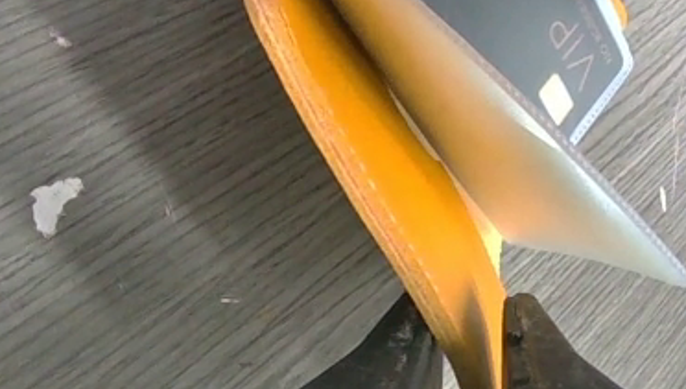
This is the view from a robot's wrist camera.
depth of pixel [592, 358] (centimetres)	23
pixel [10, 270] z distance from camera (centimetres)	14
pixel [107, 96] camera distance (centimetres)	15
